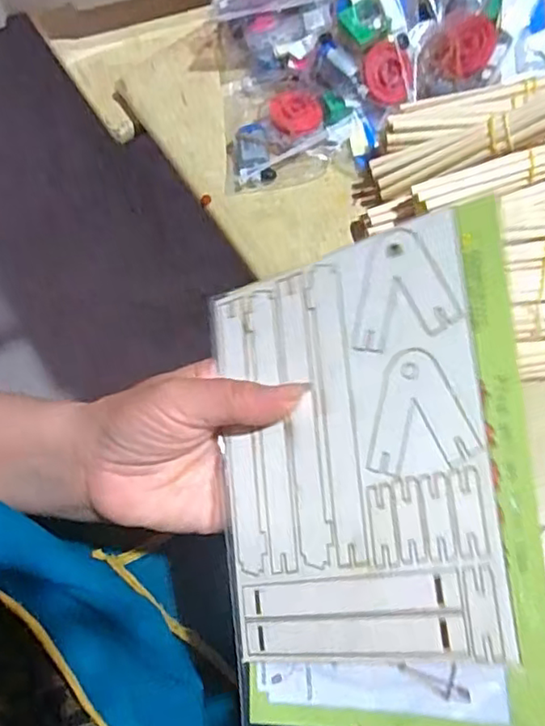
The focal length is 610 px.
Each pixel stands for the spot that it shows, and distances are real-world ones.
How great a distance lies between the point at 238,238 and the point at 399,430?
0.668 ft

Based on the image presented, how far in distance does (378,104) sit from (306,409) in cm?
23.0

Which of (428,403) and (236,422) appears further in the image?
(236,422)

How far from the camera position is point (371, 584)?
0.782 ft

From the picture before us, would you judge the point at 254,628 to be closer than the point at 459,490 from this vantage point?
No

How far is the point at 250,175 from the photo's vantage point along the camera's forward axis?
1.336 ft

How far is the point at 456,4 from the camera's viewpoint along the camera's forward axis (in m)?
0.409

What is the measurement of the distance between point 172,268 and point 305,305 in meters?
1.213

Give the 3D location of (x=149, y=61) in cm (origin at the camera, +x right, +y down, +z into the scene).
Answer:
(-8.4, -20.5, 47.8)

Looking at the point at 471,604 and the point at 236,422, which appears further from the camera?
the point at 236,422

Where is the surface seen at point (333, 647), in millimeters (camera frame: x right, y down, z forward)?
(27, 123, 243)

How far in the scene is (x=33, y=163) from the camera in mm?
1395

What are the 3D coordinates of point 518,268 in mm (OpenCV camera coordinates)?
(138, -49, 342)

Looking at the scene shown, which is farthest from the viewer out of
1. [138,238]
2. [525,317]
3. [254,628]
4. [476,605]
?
[138,238]

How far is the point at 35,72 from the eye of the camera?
1.269 meters

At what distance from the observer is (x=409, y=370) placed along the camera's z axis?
0.251 meters

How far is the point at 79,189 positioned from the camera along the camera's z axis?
1407 mm

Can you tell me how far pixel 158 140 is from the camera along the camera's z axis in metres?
0.445

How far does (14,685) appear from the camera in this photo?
0.249 m

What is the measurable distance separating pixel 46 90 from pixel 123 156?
170 mm

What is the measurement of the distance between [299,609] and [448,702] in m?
0.074

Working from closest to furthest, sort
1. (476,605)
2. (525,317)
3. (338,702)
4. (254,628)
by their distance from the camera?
(476,605) < (338,702) < (254,628) < (525,317)

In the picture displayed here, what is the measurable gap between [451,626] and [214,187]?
311 mm
